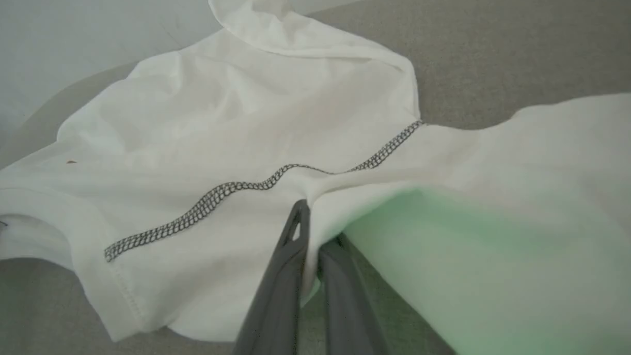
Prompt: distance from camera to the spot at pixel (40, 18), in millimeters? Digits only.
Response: 521

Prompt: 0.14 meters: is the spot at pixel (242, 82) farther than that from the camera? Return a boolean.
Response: true

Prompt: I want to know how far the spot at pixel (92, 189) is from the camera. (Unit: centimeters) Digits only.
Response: 15.0

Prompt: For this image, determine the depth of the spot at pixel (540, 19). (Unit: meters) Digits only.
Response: 0.191

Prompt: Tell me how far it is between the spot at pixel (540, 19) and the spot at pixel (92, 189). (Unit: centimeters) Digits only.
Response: 34.0

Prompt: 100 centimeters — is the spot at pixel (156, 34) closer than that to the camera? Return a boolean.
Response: true

